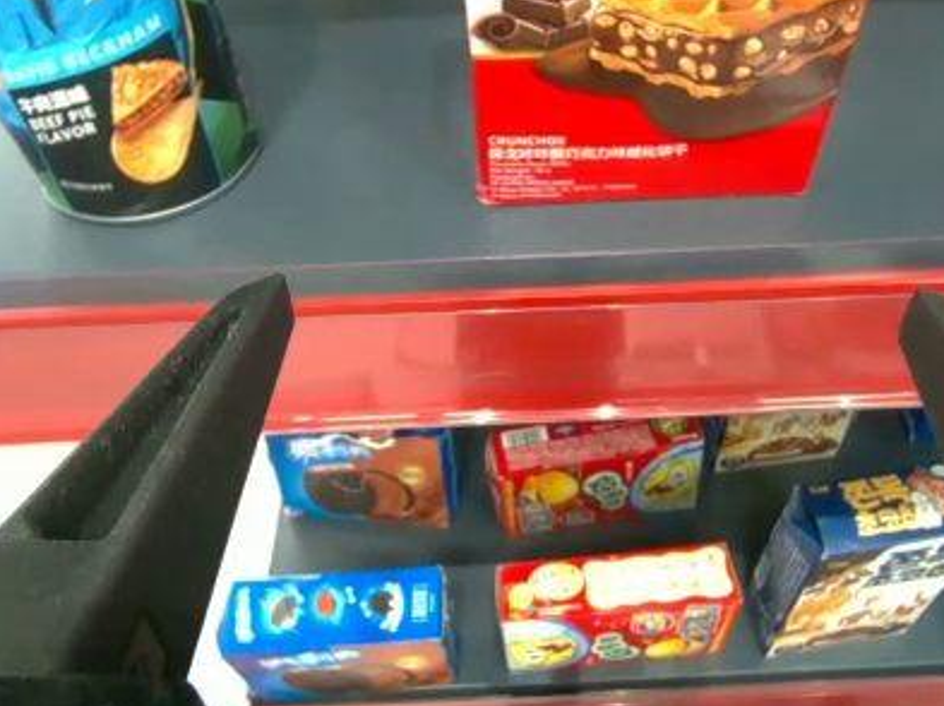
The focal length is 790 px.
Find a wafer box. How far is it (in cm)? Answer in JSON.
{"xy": [664, 22], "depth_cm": 18.2}
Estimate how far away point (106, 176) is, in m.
0.213
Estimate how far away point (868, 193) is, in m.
0.225
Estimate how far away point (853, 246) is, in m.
0.211
